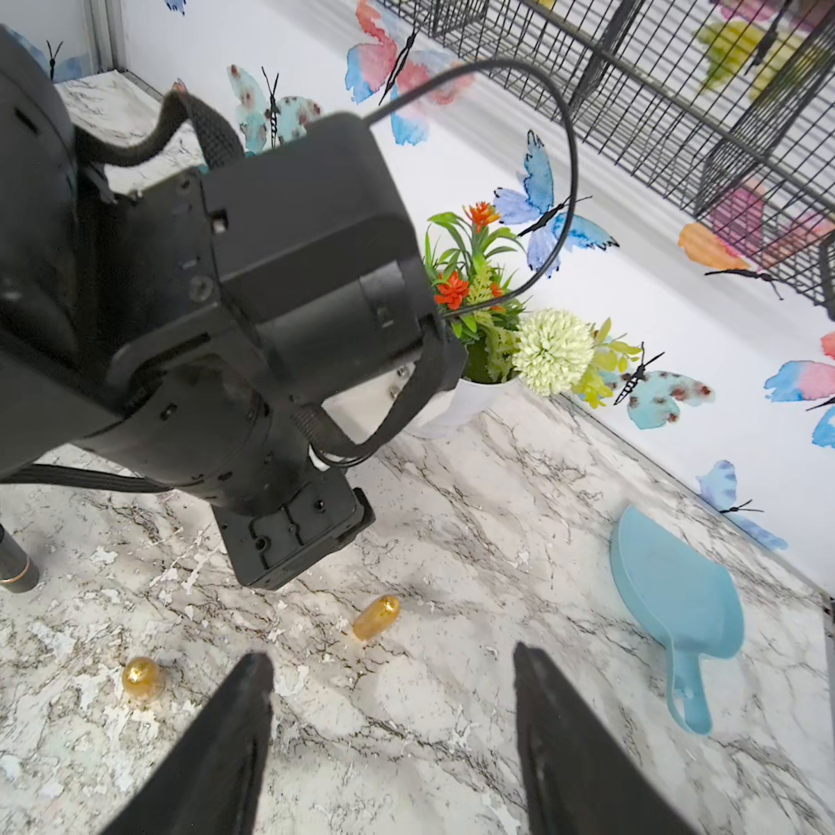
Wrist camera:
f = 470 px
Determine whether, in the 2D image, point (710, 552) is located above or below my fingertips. Point (710, 552) appears above the fingertips in the 2D image.
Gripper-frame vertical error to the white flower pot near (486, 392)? The gripper should go 72 millimetres down.
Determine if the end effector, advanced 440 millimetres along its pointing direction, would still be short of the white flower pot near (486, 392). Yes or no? No.
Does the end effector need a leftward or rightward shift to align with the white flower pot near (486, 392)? It's right for the white flower pot near (486, 392).
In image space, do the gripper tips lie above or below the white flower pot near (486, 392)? In the picture, the gripper tips are below the white flower pot near (486, 392).
